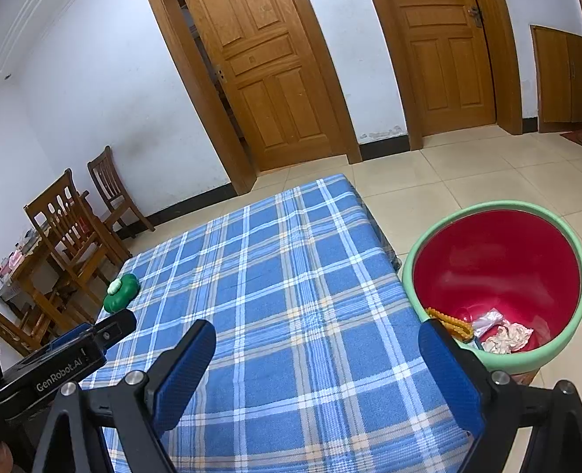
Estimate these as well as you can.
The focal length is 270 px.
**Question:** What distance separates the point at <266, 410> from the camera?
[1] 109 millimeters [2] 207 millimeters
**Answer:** 2

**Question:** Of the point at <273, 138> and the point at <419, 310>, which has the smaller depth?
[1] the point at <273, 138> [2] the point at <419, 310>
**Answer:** 2

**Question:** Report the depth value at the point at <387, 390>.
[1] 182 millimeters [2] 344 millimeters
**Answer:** 1

